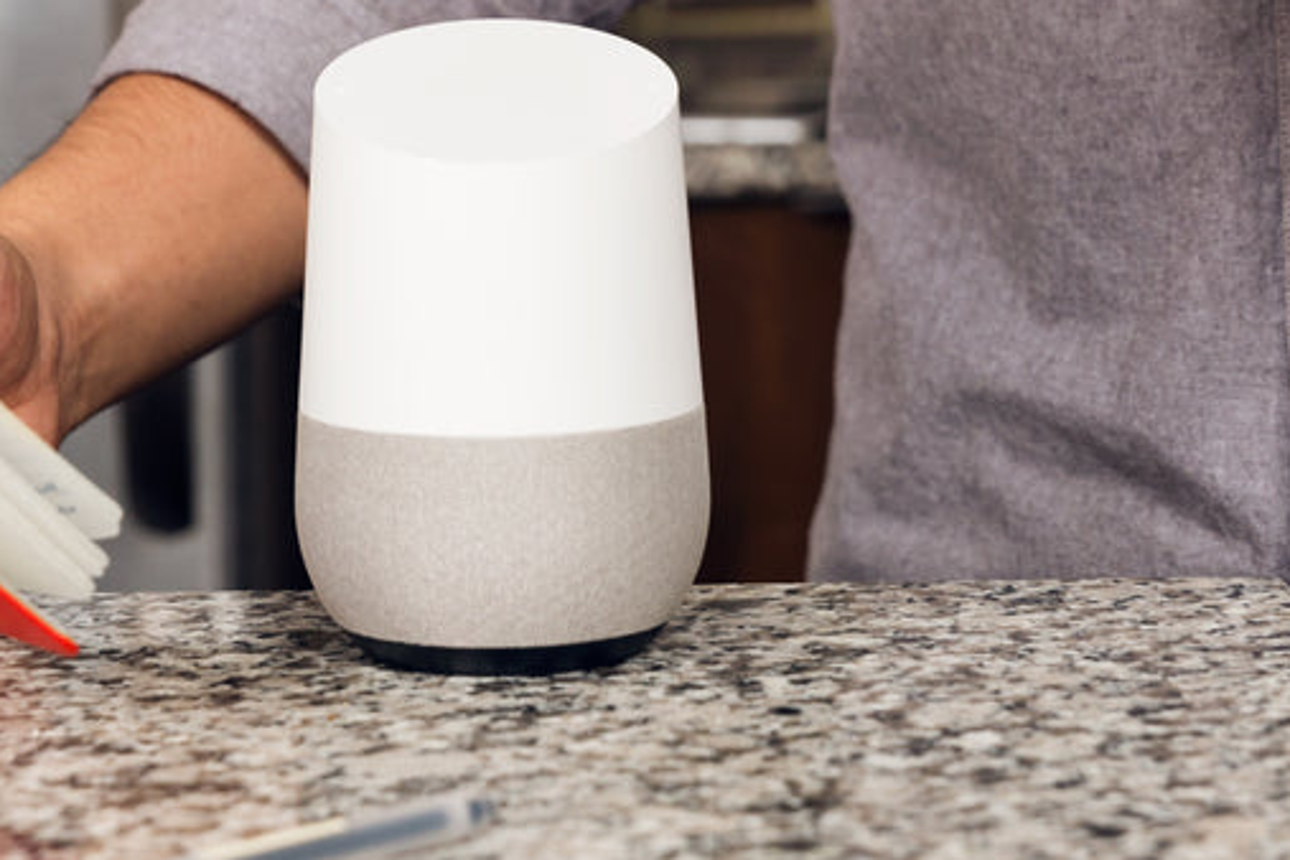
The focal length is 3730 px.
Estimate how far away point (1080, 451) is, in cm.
108.5
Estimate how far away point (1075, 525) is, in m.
1.083
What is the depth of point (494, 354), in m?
0.773
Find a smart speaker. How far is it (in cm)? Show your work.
Pixel: (499, 347)
Edges: (494, 21), (505, 672)
Size in the image = √((505 - 494)² + (672 - 21)²) = 651 px
Real size ≈ 13.7 cm
Depth = focal length × real size / size in the image = 3730 × 13.7 / 651 = 78.5 cm
